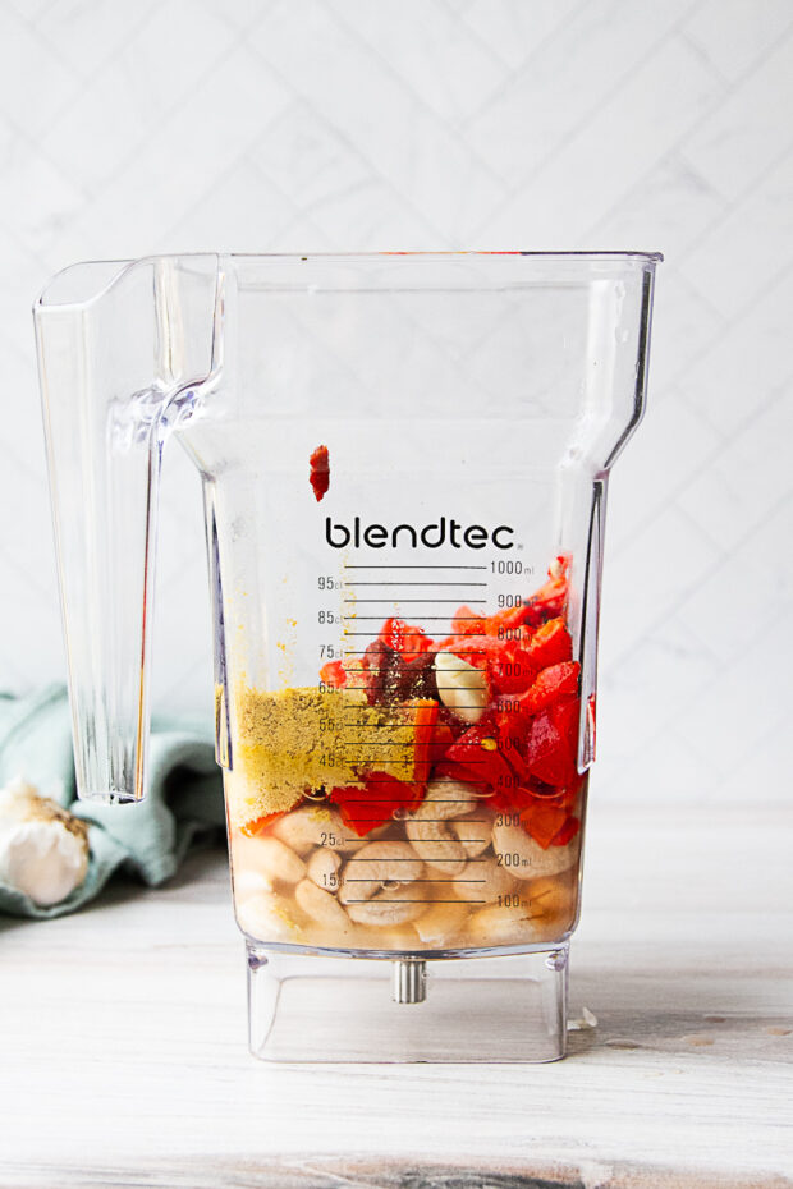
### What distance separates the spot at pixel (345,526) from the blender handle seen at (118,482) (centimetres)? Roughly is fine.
6

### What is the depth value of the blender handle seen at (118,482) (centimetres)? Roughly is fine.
56

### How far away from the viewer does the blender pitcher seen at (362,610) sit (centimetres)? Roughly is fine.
56

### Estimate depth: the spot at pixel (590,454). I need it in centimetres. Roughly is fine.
56

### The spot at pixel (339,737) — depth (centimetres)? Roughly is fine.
56

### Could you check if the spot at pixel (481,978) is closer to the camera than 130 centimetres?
Yes.

